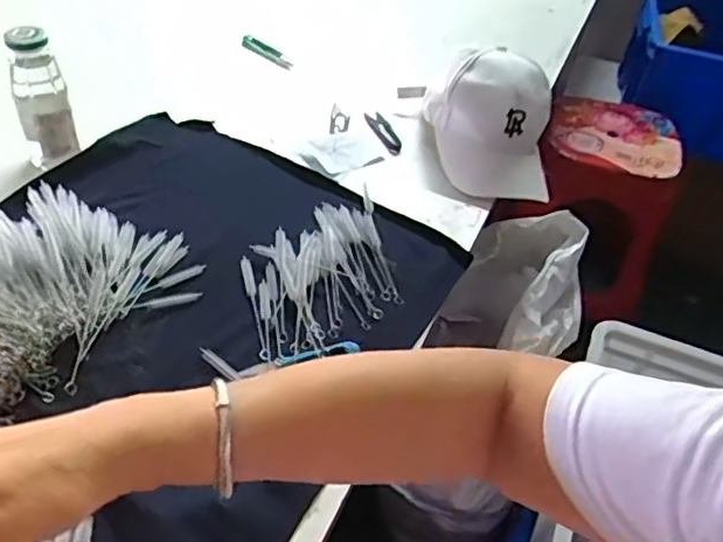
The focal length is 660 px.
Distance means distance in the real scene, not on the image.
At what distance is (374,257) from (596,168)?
652mm

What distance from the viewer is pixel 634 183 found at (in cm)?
124.3

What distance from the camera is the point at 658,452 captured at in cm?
30.0

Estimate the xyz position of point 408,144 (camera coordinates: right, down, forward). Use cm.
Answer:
(6.2, -16.9, 88.4)

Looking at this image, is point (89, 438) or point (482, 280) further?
point (482, 280)

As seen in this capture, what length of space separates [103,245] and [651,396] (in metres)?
0.547

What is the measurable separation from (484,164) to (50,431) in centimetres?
69.2

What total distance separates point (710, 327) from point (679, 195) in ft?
1.744

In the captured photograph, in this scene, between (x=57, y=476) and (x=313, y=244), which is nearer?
(x=57, y=476)

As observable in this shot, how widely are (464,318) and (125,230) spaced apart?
24.43 inches

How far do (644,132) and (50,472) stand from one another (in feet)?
4.167

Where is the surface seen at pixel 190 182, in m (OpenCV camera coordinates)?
(-0.201, -0.104, 0.771)

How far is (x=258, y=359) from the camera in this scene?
61.6 cm

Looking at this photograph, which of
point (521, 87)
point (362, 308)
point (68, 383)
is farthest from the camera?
point (521, 87)

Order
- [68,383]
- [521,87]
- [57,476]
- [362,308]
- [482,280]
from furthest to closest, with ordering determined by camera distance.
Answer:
[482,280], [521,87], [362,308], [68,383], [57,476]

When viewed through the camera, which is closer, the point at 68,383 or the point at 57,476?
the point at 57,476

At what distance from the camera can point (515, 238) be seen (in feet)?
3.242

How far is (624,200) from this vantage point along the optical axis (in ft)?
4.182

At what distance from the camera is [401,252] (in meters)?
0.731

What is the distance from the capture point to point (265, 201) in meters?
0.757

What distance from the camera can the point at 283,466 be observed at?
342 millimetres

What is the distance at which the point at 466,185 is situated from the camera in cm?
90.1

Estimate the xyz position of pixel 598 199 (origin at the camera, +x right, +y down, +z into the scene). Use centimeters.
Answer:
(44.6, -13.6, 126.4)
